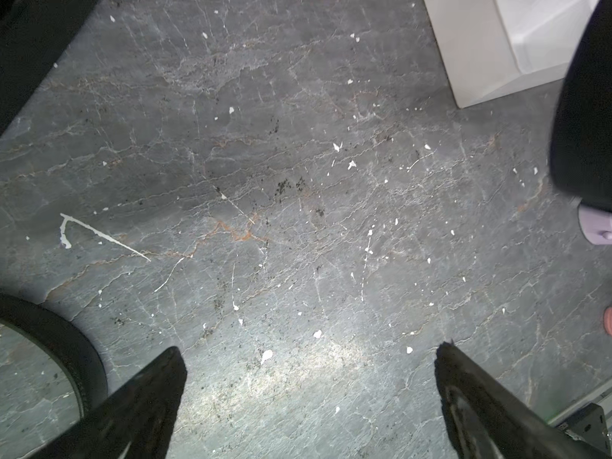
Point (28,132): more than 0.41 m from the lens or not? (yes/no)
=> No
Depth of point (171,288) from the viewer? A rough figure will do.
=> 0.22 m
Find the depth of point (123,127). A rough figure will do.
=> 0.22 m
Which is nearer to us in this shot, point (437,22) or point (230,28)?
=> Point (230,28)
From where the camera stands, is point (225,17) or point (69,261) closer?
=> Point (69,261)
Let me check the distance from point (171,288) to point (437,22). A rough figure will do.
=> 0.42 m
